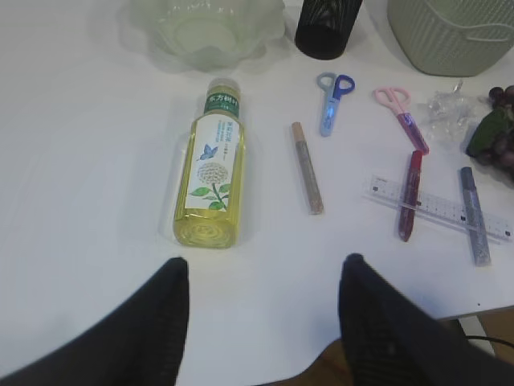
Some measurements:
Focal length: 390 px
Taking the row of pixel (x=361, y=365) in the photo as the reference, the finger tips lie above it.
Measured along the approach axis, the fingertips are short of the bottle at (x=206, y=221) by 8.3 inches.
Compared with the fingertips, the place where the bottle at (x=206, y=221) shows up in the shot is higher.
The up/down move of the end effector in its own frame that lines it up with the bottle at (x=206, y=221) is 3.4 inches down.
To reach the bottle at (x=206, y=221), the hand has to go left.
